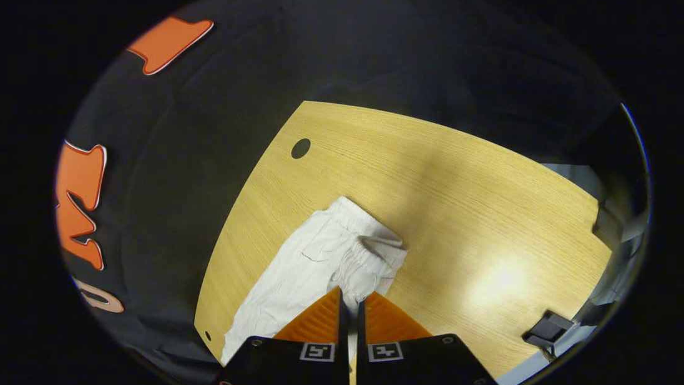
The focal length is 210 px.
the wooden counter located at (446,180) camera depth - 26.2 centimetres.
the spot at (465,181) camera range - 24.6 centimetres.
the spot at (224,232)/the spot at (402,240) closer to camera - The spot at (402,240).
